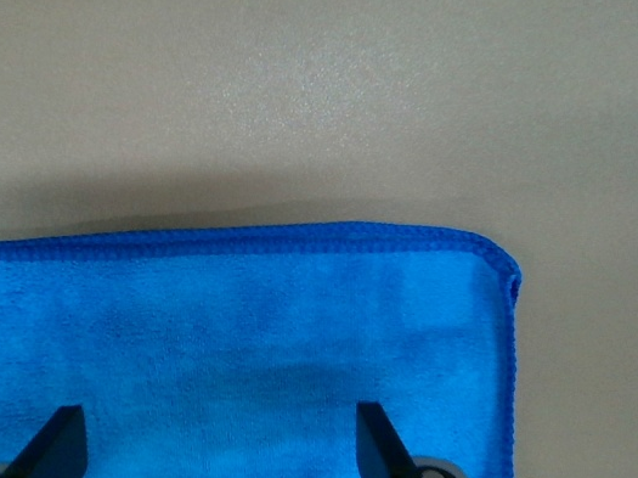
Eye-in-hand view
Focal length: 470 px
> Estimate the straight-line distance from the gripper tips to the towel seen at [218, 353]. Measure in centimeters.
2.6 cm
